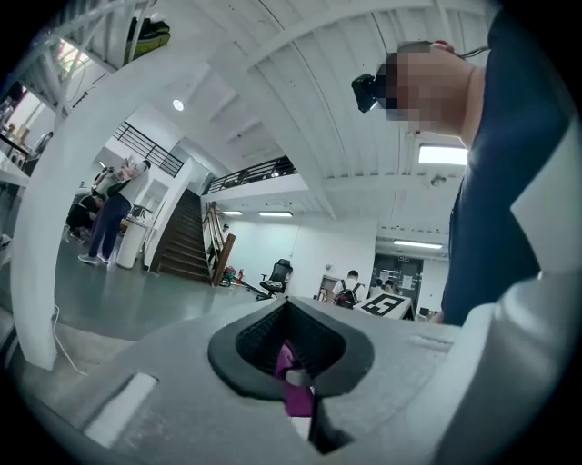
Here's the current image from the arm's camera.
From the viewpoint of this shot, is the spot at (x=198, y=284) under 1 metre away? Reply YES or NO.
NO
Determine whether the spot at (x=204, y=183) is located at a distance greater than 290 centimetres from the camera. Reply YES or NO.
YES
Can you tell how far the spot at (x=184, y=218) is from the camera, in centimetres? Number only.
376.7
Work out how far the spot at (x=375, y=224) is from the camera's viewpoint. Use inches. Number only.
114.3
